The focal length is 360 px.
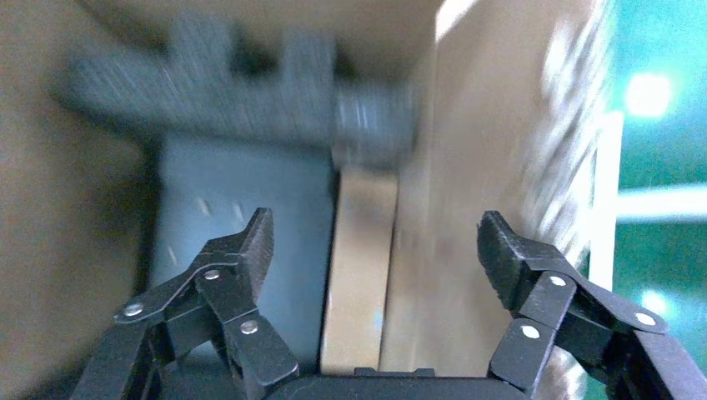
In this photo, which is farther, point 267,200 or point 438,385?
point 267,200

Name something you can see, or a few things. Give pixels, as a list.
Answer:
- box [358, 267]

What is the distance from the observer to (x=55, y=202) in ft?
0.835

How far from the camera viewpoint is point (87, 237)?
285mm

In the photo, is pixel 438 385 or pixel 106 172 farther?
pixel 106 172

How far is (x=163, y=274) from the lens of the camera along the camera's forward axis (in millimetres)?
323

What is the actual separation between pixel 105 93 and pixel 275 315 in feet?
0.714

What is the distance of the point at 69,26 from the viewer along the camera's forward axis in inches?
9.89

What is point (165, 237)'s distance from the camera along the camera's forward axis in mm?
323

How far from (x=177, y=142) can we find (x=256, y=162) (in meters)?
0.069

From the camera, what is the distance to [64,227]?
0.868 ft

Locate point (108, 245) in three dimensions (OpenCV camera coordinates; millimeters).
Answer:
(-210, 35, 307)

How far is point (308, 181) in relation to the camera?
328 mm

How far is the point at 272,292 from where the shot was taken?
33.0 centimetres

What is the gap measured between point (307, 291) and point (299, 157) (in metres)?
0.121

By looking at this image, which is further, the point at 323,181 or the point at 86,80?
the point at 323,181

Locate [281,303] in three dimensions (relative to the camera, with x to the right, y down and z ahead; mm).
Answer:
(-68, 91, 330)

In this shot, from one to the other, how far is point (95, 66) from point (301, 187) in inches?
6.73
